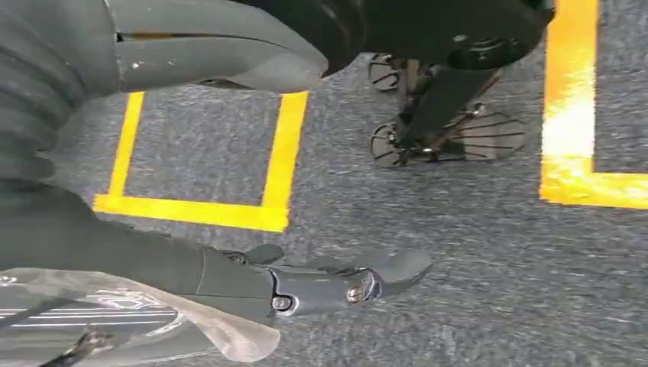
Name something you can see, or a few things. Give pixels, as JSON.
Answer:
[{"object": "yellow tape", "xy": [568, 115]}]

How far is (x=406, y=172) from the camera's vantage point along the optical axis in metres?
0.329
